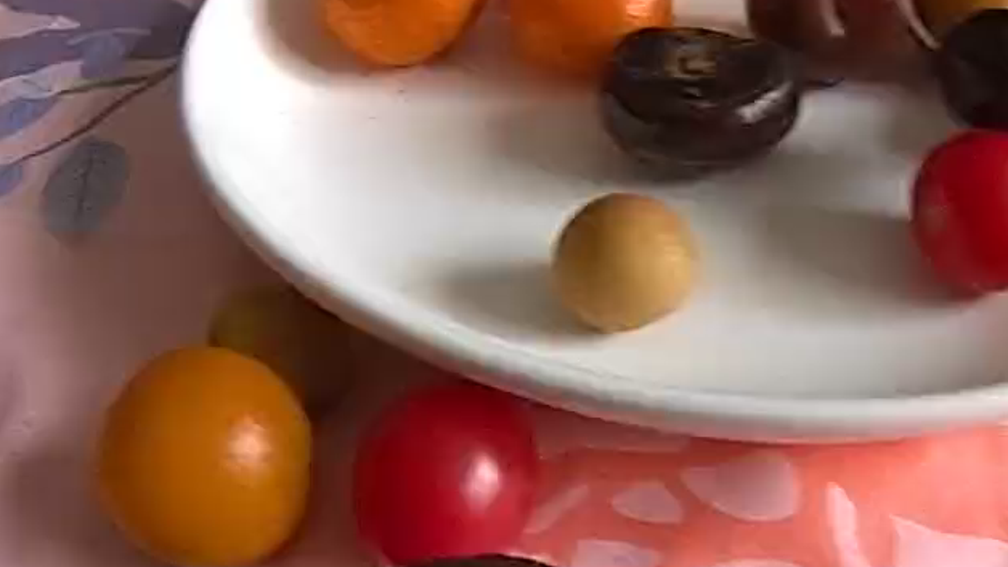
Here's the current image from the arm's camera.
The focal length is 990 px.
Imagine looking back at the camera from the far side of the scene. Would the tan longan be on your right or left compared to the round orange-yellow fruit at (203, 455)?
Left
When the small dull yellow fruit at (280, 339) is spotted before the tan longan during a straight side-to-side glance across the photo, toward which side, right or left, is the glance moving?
Right
